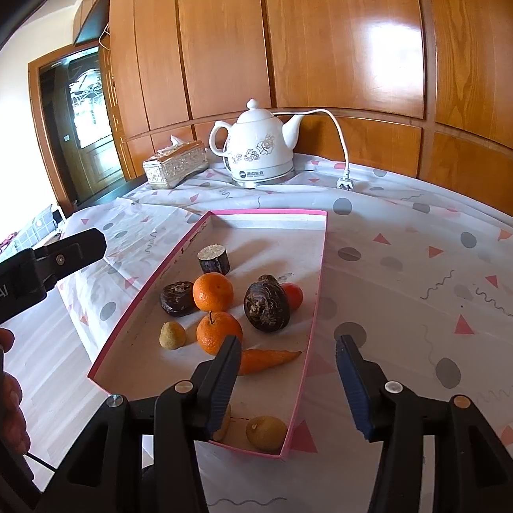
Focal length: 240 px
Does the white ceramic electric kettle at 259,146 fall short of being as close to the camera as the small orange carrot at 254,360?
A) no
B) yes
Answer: B
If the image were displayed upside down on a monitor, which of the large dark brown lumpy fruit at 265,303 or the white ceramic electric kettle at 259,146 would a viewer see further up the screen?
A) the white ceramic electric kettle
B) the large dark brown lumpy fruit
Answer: B
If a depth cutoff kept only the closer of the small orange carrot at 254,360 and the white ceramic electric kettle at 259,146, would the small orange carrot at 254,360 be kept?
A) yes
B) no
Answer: A
